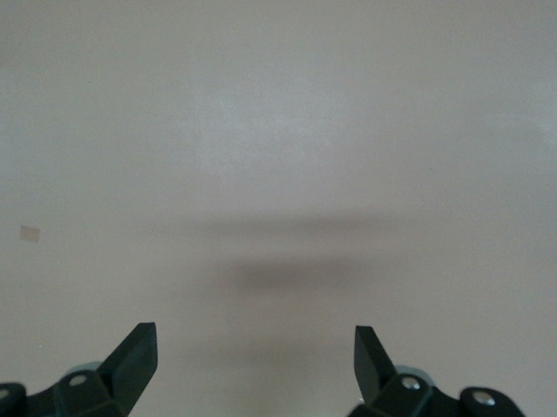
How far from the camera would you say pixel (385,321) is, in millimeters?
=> 568 millimeters
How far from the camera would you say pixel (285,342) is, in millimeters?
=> 569 millimeters
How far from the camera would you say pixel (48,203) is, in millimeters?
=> 535 millimeters
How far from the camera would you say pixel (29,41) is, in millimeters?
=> 506 millimeters
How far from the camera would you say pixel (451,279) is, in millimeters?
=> 563 millimeters
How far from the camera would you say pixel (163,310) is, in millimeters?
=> 558 millimeters
